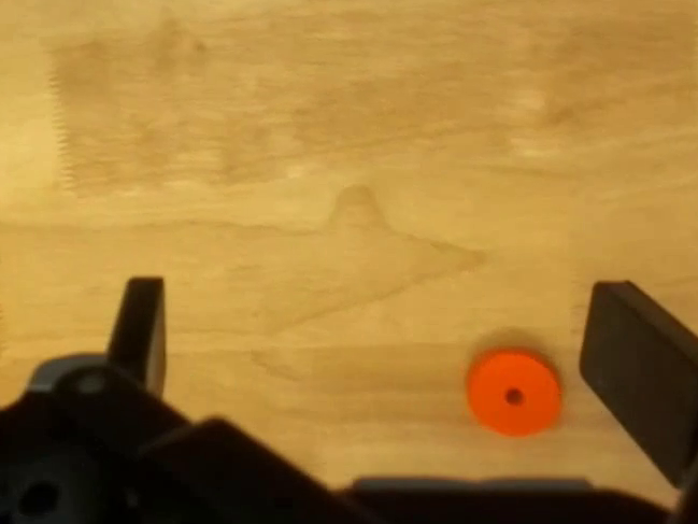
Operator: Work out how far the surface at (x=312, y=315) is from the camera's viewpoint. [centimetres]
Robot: 36 cm
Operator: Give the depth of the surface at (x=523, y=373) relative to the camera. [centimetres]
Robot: 34 cm
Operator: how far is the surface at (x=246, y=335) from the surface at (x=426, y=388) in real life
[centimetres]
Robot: 8 cm
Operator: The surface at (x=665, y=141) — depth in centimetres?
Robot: 33 cm
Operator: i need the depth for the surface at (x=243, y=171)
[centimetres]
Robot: 35 cm
